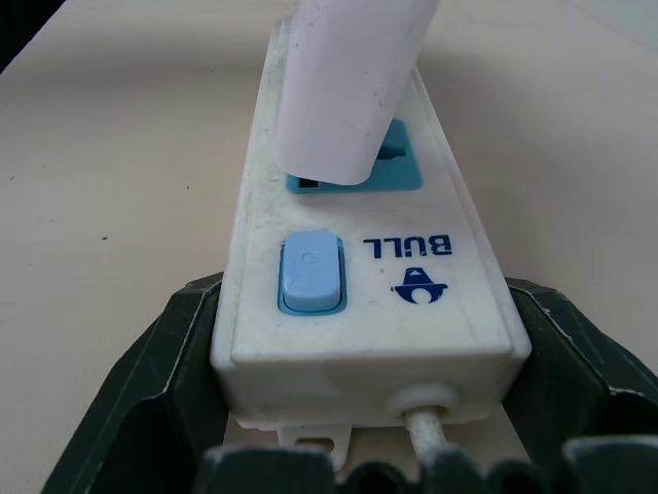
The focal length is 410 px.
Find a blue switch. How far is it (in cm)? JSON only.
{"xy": [309, 259], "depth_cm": 7.7}
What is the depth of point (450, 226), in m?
0.09
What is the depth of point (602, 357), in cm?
6.1
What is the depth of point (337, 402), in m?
0.07
